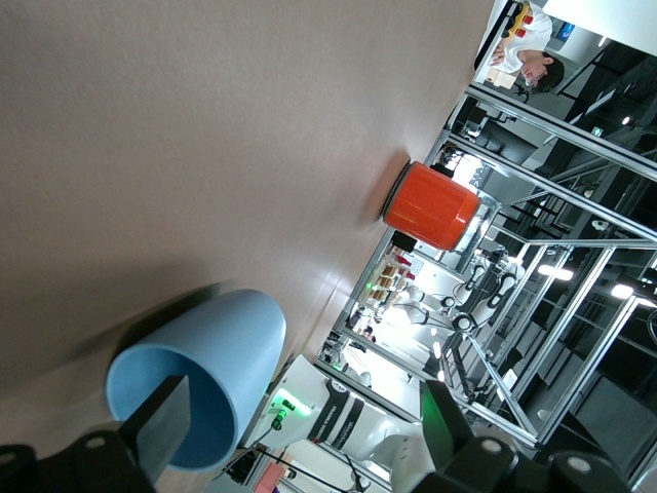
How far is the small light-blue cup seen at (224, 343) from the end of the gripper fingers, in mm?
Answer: 72 mm
